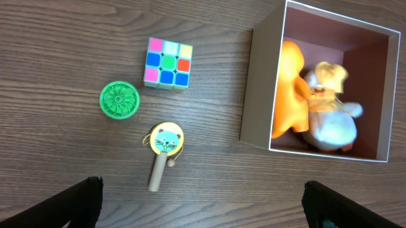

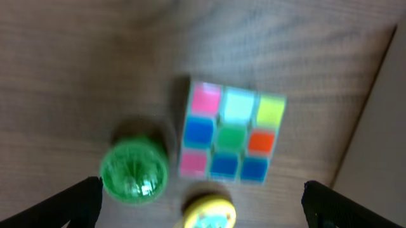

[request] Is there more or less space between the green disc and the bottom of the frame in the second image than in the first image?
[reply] less
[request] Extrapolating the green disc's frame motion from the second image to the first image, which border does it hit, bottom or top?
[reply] top
